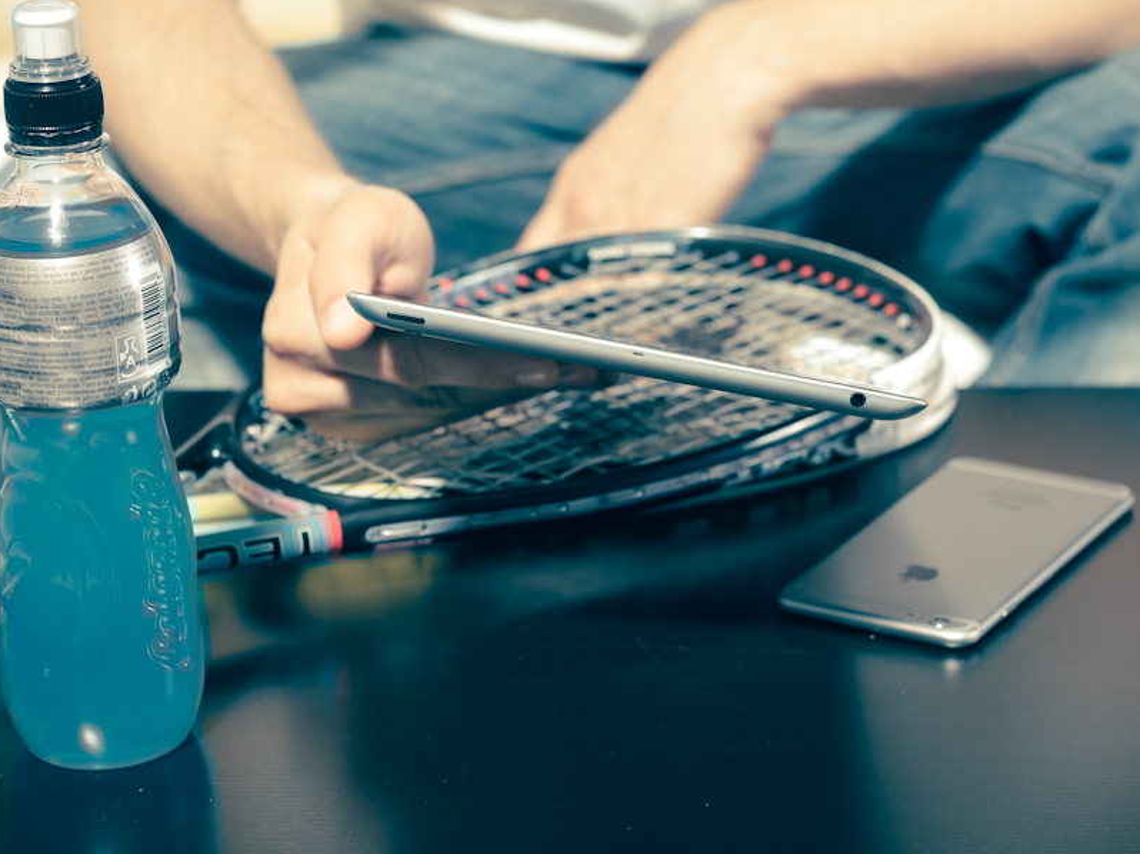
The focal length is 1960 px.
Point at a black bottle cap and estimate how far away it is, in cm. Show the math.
Location: (55, 112)
Edge pixels: (6, 116), (105, 107)
Size in the image = √((105 - 6)² + (116 - 107)²) = 99 px
True size ≈ 2.9 cm
Depth = focal length × true size / size in the image = 1960 × 2.9 / 99 = 57.4 cm
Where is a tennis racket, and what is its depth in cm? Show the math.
Location: (619, 416)
Edge pixels: (185, 473), (933, 307)
Size in the image = √((933 - 185)² + (473 - 307)²) = 766 px
True size ≈ 33.9 cm
Depth = focal length × true size / size in the image = 1960 × 33.9 / 766 = 86.7 cm
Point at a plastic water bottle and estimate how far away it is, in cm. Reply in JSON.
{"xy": [80, 427], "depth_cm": 60.7}
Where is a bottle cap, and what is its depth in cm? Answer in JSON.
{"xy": [50, 77], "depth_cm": 56.4}
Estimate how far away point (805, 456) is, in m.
0.831
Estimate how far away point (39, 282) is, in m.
0.572
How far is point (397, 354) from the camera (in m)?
0.773
